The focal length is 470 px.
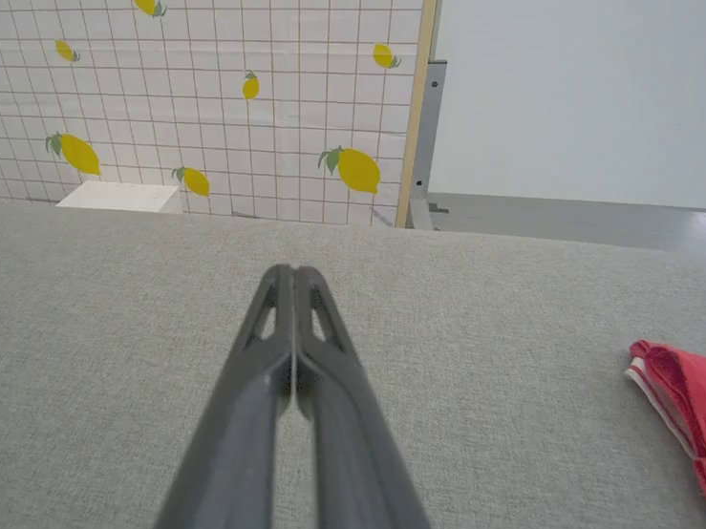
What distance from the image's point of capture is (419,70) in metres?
0.808

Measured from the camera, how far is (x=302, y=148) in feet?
2.941

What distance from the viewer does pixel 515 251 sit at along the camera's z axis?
0.422 m

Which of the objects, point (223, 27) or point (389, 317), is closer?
point (389, 317)

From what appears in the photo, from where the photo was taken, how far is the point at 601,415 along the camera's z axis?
277mm

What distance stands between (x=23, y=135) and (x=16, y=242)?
72.8 cm

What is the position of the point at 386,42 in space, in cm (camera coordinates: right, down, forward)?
(5.7, -37.1, 78.3)

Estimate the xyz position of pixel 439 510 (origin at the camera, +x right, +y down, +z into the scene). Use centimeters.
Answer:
(3.7, 10.9, 22.3)

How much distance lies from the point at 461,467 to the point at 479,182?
3.107 feet

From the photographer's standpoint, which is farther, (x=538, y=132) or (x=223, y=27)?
(x=538, y=132)

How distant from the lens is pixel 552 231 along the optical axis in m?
1.164

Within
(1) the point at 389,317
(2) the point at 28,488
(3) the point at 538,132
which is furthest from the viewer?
(3) the point at 538,132

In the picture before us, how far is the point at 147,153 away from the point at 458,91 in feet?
2.155

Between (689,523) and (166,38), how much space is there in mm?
899

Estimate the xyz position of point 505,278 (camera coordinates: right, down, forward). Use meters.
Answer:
(0.114, 0.010, 0.383)

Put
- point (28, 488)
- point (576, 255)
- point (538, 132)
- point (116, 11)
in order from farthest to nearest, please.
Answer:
point (538, 132) → point (116, 11) → point (576, 255) → point (28, 488)

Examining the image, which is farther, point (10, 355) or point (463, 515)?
point (10, 355)

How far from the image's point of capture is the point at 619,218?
3.777 ft

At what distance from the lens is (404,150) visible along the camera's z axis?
0.890m

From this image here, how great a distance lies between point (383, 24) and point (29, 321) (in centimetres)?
69.8

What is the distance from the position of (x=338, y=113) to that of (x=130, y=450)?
0.733 metres

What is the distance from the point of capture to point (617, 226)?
1.164m

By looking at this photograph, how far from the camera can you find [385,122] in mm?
860
